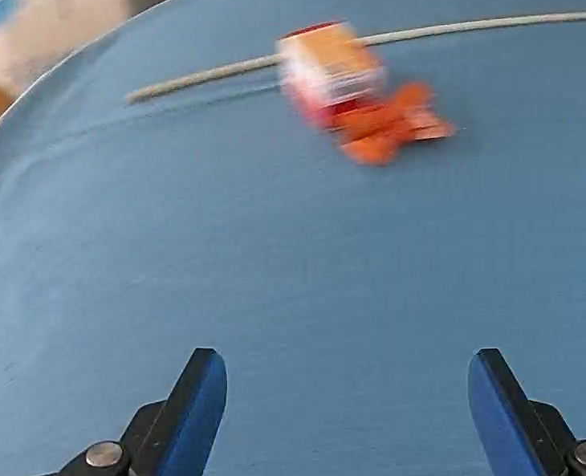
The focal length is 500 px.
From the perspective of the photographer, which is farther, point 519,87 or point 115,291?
point 519,87

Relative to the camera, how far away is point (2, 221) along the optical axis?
326 mm

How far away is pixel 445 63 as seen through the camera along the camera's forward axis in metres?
0.396

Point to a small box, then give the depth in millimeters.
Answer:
(333, 71), 321 millimeters

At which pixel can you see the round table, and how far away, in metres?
(385, 323), 0.237 metres

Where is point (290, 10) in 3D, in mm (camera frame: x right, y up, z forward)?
(-6, 249, 502)

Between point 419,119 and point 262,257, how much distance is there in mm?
138

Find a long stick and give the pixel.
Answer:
[452, 29]

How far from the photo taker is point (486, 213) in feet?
0.905

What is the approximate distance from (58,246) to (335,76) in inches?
8.52

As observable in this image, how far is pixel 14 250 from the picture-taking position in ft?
0.998

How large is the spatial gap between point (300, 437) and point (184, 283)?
0.109m

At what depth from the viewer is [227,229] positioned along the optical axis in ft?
0.957

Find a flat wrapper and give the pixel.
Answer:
(393, 131)

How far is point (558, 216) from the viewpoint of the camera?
0.878 ft

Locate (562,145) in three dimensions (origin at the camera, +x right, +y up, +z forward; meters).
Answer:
(0.190, 0.066, 0.309)

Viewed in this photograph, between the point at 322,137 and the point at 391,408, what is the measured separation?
7.78 inches

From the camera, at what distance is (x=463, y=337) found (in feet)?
0.740

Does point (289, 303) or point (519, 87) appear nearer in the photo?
point (289, 303)

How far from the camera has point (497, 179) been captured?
29.4 cm

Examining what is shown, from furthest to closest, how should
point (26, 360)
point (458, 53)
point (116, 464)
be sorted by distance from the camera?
1. point (458, 53)
2. point (26, 360)
3. point (116, 464)
